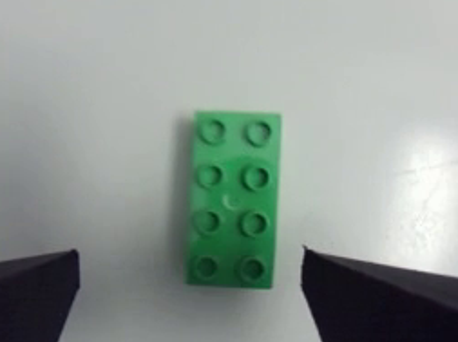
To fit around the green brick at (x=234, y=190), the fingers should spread 0.031 meters.
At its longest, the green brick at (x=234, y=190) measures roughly 0.063 meters.
